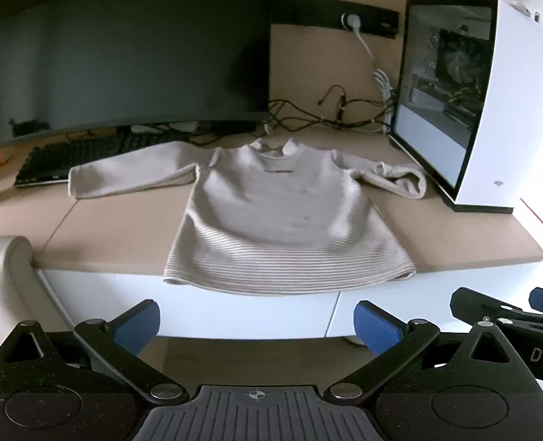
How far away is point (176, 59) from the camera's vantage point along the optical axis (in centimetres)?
53.6

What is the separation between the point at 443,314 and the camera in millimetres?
479

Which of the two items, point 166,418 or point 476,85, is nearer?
point 166,418

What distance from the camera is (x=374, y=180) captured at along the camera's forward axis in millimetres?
563

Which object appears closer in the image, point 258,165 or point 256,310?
point 256,310

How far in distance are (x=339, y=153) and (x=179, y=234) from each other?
1.303 ft

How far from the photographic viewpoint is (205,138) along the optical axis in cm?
73.5

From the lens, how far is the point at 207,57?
0.54m

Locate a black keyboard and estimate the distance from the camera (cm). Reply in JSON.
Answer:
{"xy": [92, 155], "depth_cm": 56.4}

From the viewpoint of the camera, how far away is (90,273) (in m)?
0.38

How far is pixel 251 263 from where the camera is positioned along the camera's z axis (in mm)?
386

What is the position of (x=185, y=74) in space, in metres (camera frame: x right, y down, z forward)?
(-0.169, -0.297, 0.554)

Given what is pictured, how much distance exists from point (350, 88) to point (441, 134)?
0.31 metres

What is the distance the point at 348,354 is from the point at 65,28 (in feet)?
4.50

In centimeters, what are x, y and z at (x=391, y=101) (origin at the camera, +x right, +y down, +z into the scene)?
(34.3, -33.7, 77.6)

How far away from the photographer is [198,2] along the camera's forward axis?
1.568 feet

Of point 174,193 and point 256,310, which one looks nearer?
point 256,310

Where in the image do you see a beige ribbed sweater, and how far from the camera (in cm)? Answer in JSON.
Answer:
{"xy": [287, 220], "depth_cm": 46.7}

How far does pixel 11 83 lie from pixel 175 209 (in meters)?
0.57

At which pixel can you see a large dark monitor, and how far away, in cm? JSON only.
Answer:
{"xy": [128, 53], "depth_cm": 51.6}

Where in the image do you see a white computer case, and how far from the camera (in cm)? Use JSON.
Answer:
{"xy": [471, 102], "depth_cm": 43.6}

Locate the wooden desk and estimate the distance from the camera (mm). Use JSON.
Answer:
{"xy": [112, 229], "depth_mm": 435}
